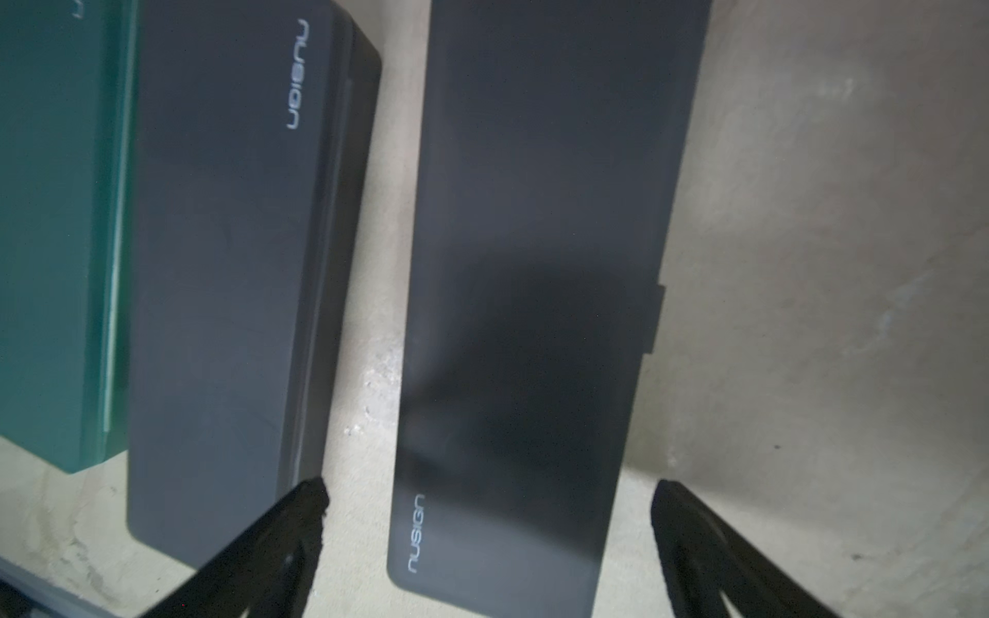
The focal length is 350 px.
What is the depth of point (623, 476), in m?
0.124
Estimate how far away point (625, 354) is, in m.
0.095
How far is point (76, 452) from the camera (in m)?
0.145
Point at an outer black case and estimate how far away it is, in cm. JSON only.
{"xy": [249, 187], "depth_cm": 11.1}
